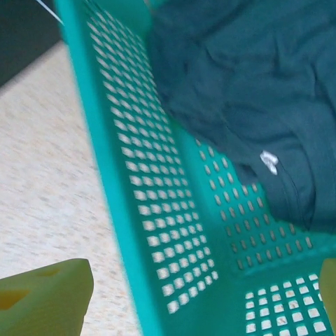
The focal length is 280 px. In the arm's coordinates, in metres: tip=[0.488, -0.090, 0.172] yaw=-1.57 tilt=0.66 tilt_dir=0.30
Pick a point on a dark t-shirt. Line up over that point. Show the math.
Dark t-shirt: pixel (291, 91)
Going straight down, the gripper lands at: (243, 238)
Gap right in the image ~ 0.044 m
Gap up in the image ~ 0.115 m
Image right, in the arm's axes = (cos(yaw), sin(yaw)) = (cos(-1.57), sin(-1.57)) = (0.001, -1.000)
Image up, in the arm's axes = (-sin(yaw), cos(yaw)) = (1.000, 0.001)
Move = gap right * image right + gap up * image up = 0.044 * (0.001, -1.000) + 0.115 * (1.000, 0.001) = (0.115, -0.044) m
New position = tip + move = (0.488, -0.090) + (0.115, -0.044) = (0.603, -0.134) m
Length of the move = sqrt(0.115**2 + (-0.044)**2) = 0.123 m
Lined up to begin with (within 0.02 m)? 0.123 >= 0.02, so no
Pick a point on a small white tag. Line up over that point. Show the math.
Small white tag: pixel (269, 161)
Going straight down, the gripper lands at: (243, 238)
Gap right in the image ~ 0.025 m
Gap up in the image ~ 0.062 m
Image right, in the arm's axes = (cos(yaw), sin(yaw)) = (cos(-1.57), sin(-1.57)) = (0.001, -1.000)
Image up, in the arm's axes = (-sin(yaw), cos(yaw)) = (1.000, 0.001)
Move = gap right * image right + gap up * image up = 0.025 * (0.001, -1.000) + 0.062 * (1.000, 0.001) = (0.062, -0.025) m
New position = tip + move = (0.488, -0.090) + (0.062, -0.025) = (0.550, -0.115) m
Length of the move = sqrt(0.062**2 + (-0.025)**2) = 0.067 m
Lined up to begin with (within 0.02 m)? 0.067 >= 0.02, so no
